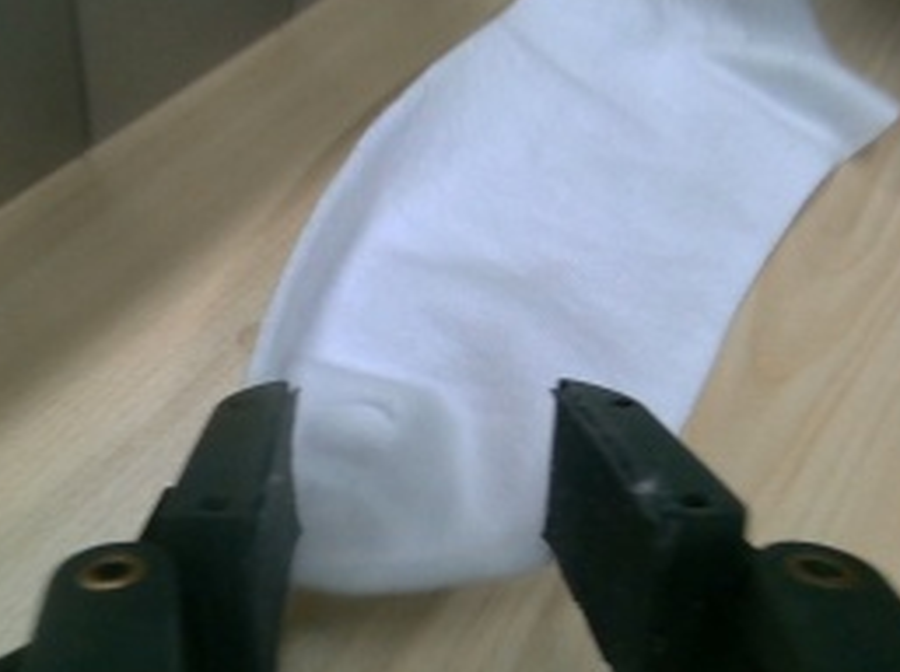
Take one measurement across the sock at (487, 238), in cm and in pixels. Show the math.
Actual size: about 8.3 cm
Opposite edges: (355, 147), (701, 385)
Size in pixels = sqrt((701 - 355)^2 + (385 - 147)^2) = 420 px
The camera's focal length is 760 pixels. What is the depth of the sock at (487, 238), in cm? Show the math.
Depth = focal length * actual size / size in pixels = 760 * 8.3 / 420 = 15.0 cm
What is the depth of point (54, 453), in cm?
11.8
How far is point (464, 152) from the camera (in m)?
0.160
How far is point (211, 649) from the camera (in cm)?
7.1
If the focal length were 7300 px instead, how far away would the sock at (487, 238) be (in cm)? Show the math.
Depth = focal length * actual size / size in pixels = 7300 * 8.3 / 420 = 144.3 cm
